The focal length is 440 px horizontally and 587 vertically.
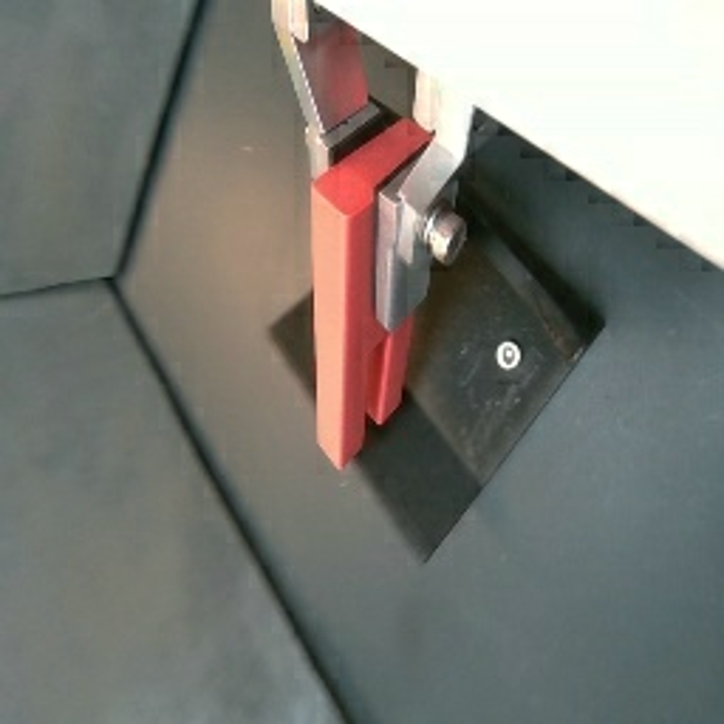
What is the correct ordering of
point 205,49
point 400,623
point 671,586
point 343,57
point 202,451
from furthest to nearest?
point 202,451
point 205,49
point 400,623
point 671,586
point 343,57

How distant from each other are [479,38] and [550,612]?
7.80 inches

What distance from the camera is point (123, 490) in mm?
317

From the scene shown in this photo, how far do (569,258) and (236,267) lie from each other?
20.5 cm

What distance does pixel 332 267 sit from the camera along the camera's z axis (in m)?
0.127

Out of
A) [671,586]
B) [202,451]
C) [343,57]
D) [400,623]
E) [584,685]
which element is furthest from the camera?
[202,451]

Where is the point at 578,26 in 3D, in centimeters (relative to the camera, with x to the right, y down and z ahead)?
(3.2, -3.6, 6.3)

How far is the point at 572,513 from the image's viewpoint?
0.197 metres

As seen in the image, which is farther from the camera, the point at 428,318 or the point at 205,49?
the point at 205,49

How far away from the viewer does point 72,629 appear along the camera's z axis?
0.943ft

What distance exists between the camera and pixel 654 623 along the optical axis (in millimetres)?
183

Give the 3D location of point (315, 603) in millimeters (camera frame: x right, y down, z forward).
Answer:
(-25, 118, 286)

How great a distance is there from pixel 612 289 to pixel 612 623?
0.358 feet

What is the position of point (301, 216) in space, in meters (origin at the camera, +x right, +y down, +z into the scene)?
(-0.032, -0.066, 0.266)

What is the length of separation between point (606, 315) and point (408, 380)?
0.302 ft

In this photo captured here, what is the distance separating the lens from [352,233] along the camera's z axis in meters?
0.118

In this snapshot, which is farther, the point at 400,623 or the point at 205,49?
the point at 205,49

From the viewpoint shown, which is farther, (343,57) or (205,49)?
(205,49)

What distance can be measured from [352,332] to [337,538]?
0.157 m

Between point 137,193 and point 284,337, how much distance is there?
0.191 meters

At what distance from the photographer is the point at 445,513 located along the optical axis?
0.206 metres

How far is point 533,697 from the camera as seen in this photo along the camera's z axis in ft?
0.700

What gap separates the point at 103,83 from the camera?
307mm
